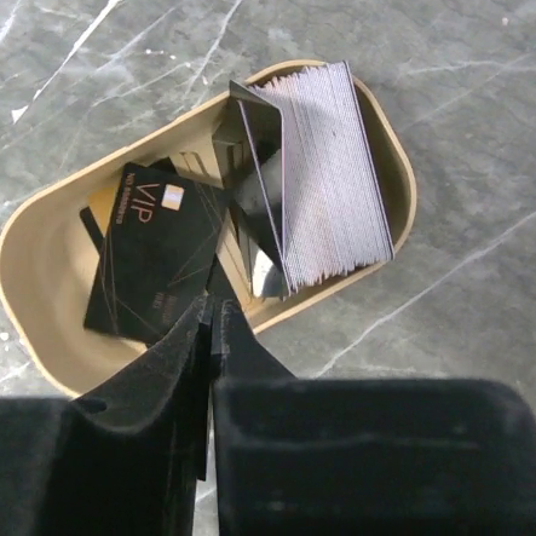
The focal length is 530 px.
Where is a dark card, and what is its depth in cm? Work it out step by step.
Location: (161, 240)
Edge pixels: (134, 338), (177, 177)
Span in the image = √((177 - 134)² + (338 - 177)²) = 167 px
Actual span ≈ 8.3 cm
Distance = focal length × actual span / span in the image = 530 × 8.3 / 167 = 26.3 cm
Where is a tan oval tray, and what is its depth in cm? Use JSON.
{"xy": [47, 258], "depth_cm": 26.5}
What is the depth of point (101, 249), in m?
0.27
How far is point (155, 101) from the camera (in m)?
0.28
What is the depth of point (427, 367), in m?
0.28
